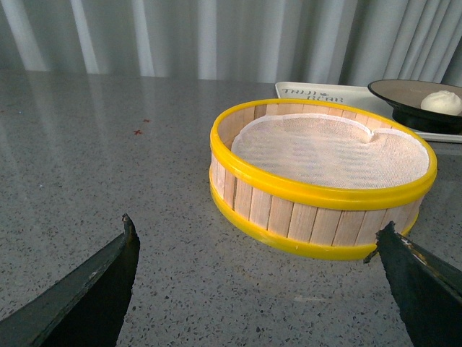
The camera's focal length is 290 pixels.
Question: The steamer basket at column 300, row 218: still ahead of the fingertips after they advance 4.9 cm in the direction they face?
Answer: yes

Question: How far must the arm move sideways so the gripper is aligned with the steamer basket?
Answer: About 4.4 cm right.

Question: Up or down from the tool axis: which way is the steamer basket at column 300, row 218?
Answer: Shift down.

